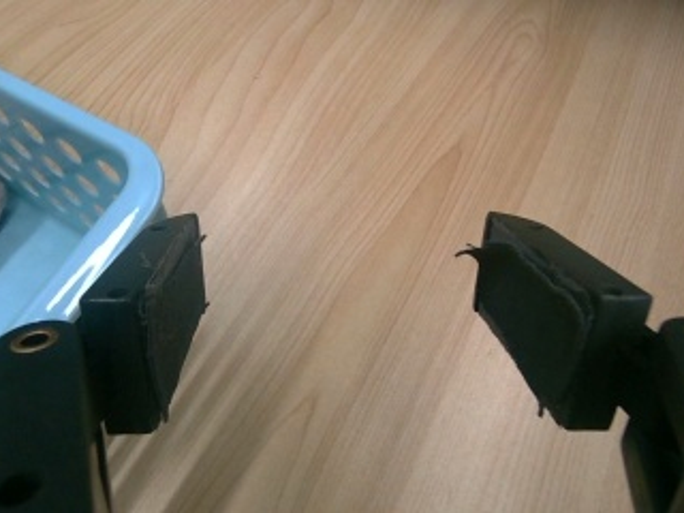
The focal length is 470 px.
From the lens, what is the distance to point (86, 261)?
102 millimetres

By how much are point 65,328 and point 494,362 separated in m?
0.159

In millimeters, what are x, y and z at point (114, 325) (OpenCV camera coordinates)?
(-35, 11, 69)

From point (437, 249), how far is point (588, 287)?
133mm

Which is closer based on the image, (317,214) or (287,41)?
(317,214)

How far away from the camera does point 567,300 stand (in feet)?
0.254

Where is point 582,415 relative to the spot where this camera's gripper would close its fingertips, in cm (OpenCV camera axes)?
(3.7, 2.4, -3.3)

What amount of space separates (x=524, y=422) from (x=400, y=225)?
93 millimetres

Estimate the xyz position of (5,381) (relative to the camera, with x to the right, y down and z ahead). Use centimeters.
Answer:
(-4.5, 1.7, 5.9)

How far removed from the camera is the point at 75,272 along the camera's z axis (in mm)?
101

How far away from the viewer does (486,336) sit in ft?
0.628

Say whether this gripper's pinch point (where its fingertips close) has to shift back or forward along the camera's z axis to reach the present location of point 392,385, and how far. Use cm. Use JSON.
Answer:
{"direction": "forward", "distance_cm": 6.6}

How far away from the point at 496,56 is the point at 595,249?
12.8cm

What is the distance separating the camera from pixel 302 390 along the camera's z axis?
0.570ft

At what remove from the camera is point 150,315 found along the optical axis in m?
0.071

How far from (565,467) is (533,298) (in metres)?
0.117

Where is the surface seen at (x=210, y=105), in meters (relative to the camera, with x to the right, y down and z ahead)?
(-0.069, -0.078, 0.237)

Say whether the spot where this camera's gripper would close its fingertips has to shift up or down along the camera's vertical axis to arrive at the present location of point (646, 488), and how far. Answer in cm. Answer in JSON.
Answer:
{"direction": "down", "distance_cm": 2.9}

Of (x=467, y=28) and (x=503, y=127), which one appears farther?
(x=467, y=28)

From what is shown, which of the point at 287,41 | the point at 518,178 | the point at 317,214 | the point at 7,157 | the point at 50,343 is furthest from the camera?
the point at 287,41

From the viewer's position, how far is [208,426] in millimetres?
164

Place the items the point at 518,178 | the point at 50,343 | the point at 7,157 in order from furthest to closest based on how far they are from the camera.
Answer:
the point at 518,178
the point at 7,157
the point at 50,343

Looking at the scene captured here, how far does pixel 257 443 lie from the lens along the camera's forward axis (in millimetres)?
163

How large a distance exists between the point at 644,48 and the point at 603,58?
3.0 cm

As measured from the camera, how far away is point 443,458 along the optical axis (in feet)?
0.550

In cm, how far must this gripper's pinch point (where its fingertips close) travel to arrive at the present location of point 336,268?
8.8

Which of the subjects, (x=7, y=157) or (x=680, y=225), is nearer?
(x=7, y=157)
